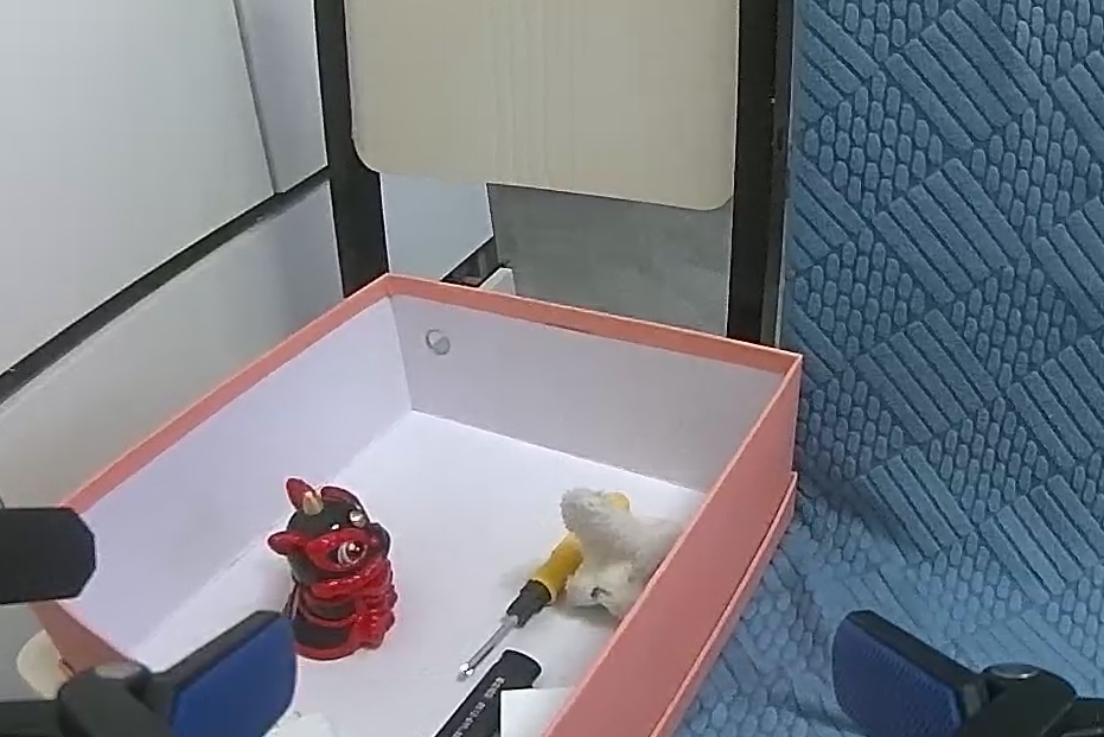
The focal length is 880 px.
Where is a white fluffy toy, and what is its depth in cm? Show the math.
Position in the image: (620, 547)
Edges: (574, 606), (627, 502)
Apparent size = √((627 - 574)² + (606 - 502)²) = 117 px
Physical size ≈ 6.5 cm
Distance = focal length × physical size / apparent size = 880 × 6.5 / 117 = 48.9 cm
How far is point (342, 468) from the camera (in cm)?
62.4
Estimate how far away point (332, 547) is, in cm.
44.7
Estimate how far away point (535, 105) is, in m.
0.54
